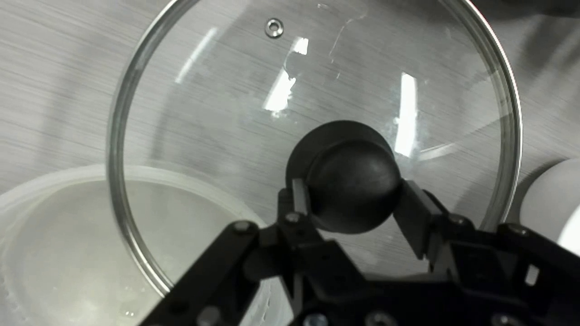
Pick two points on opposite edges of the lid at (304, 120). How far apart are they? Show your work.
True span ≈ 23.6 cm
Opposite edges: (107, 158), (513, 80)
Span in the image = √((513 - 107)² + (158 - 80)²) = 413 px
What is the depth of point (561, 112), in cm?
31.1
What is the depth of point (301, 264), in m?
0.101
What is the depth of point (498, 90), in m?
0.204
